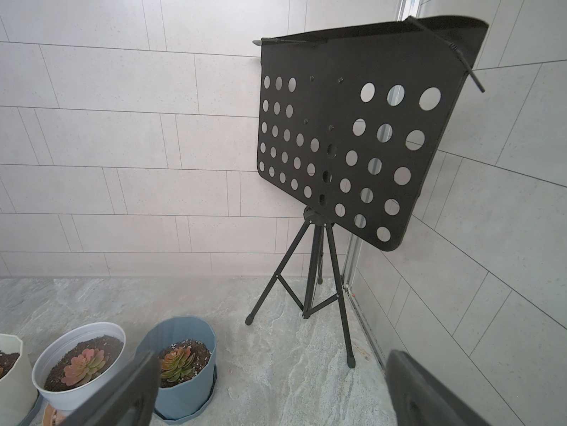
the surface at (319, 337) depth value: 59 centimeters
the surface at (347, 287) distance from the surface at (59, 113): 92 centimeters
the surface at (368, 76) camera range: 35 centimeters
